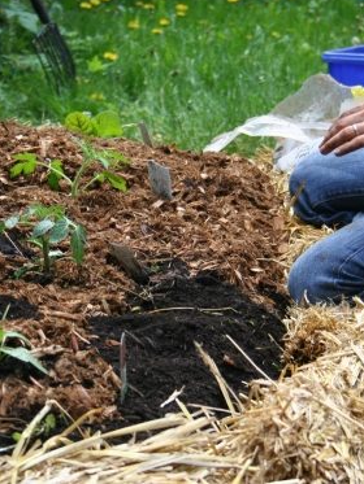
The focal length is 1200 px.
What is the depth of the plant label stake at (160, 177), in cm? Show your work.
Endpoints: (158, 162), (162, 199)
Physical size ≈ 11.3 cm
Apparent size = √((162 − 158)² + (199 − 162)²) = 37 px
Depth = focal length × physical size ÷ apparent size = 1200 × 11.3 ÷ 37 = 366.5 cm
